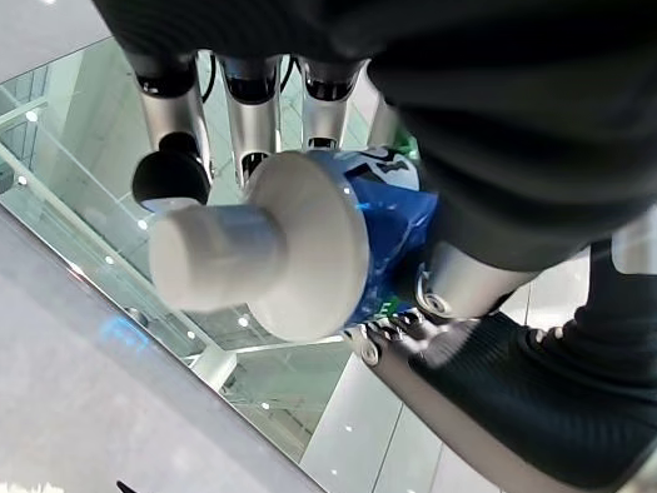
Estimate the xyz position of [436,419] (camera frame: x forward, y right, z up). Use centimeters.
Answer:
(16.2, 4.4, -7.2)

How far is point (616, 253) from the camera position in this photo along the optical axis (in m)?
0.166

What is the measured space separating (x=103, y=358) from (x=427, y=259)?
15.55 inches

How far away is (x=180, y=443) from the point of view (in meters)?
0.409

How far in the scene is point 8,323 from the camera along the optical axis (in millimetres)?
342

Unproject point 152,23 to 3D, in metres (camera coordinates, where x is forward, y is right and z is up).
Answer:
(0.068, -0.031, 0.039)

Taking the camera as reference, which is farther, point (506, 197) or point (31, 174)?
point (31, 174)

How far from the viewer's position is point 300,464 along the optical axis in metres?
0.492

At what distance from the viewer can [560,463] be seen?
0.125 m

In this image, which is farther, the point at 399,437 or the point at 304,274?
the point at 399,437

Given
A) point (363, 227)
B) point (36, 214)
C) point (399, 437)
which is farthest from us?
point (399, 437)

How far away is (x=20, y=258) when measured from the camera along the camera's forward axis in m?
0.365

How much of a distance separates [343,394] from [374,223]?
0.509 meters

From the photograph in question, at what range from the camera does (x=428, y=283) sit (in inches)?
4.19

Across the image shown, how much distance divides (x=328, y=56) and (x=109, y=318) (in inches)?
16.42

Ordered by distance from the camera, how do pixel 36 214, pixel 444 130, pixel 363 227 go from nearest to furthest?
pixel 444 130
pixel 363 227
pixel 36 214

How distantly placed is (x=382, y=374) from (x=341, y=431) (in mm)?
415

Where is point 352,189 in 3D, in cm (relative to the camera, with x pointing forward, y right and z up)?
(10.0, 0.6, 1.5)

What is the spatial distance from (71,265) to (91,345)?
3.34 inches

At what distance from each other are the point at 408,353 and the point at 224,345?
13.72 inches

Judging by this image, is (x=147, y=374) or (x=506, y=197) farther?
(x=147, y=374)

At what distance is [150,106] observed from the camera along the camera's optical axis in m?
0.114

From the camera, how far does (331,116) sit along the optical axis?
0.470 ft
